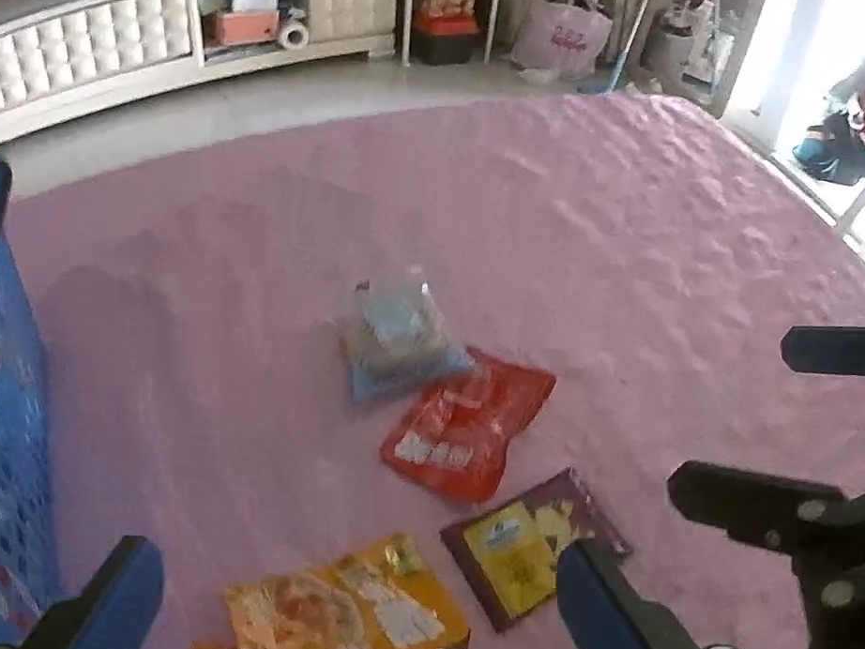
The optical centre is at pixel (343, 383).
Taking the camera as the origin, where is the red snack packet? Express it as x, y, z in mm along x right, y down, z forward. [46, 29, 279]
